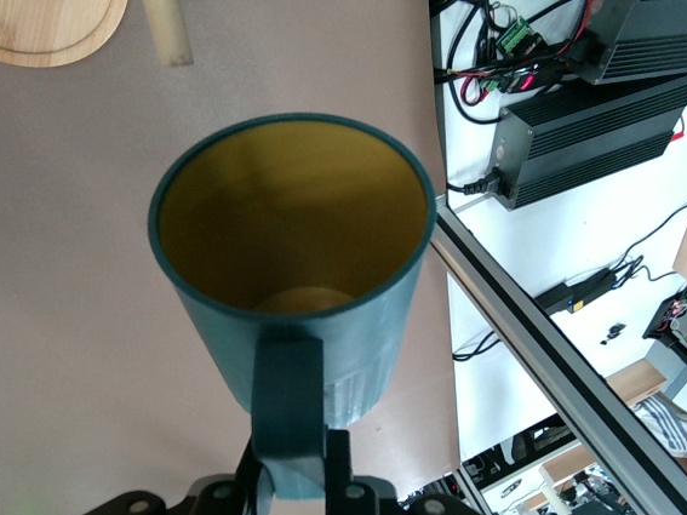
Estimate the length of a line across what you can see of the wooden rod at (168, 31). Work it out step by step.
Physical span ≈ 2.5 cm
Endpoints: (151, 35), (184, 28)
Span in pixels = √((184 - 151)² + (35 - 28)²) = 34 px
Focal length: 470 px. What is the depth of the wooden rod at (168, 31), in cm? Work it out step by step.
Depth = focal length × physical span / span in pixels = 470 × 2.5 / 34 = 34.6 cm
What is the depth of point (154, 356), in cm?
60.6
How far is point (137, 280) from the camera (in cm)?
50.7
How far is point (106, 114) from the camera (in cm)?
37.5
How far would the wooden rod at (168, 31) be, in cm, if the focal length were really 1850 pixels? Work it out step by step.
Depth = focal length × physical span / span in pixels = 1850 × 2.5 / 34 = 136.0 cm
